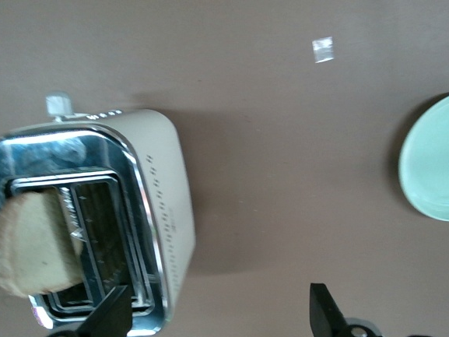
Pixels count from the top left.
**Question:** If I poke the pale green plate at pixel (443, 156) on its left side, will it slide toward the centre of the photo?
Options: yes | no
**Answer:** no

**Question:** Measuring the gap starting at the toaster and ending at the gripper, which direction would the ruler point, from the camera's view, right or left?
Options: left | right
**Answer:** right

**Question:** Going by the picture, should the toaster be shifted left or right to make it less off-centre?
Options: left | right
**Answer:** right

